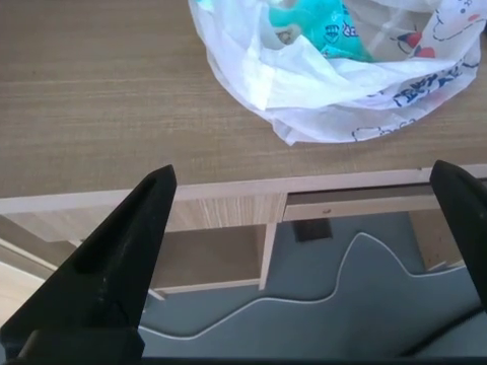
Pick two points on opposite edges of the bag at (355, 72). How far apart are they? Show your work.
Real size ≈ 27.4 cm
Opposite edges: (213, 72), (476, 72)
Size in the image = 476 - 213 = 263 px
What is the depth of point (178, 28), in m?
0.375
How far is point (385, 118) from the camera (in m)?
0.311
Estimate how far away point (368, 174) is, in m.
0.308
